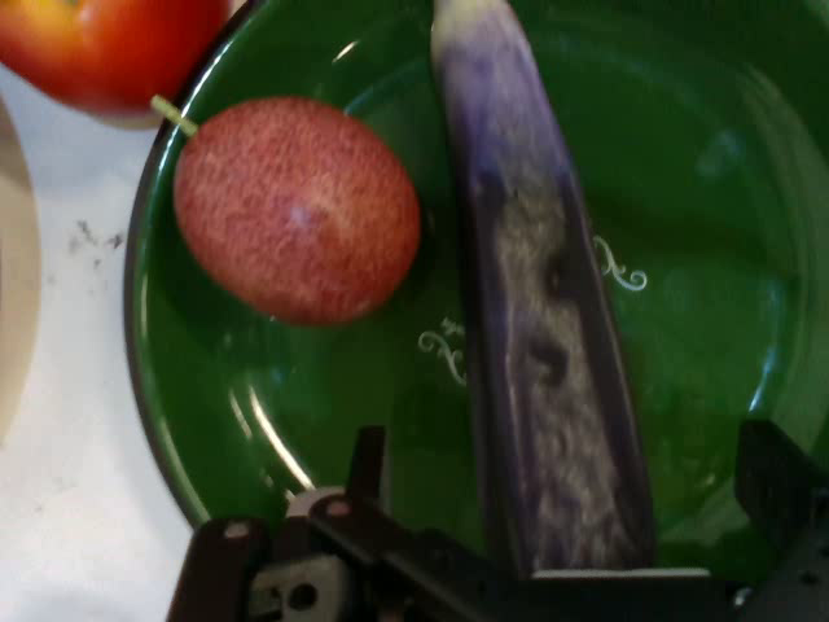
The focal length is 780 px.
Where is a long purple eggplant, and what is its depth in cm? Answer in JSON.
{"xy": [562, 473], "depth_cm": 19.2}
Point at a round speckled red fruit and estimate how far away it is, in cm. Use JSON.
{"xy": [298, 213], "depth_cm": 19.4}
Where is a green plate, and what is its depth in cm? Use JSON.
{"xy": [692, 106], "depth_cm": 23.9}
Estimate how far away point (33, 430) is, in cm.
26.4
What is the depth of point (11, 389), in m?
0.265
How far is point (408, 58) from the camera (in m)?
0.247
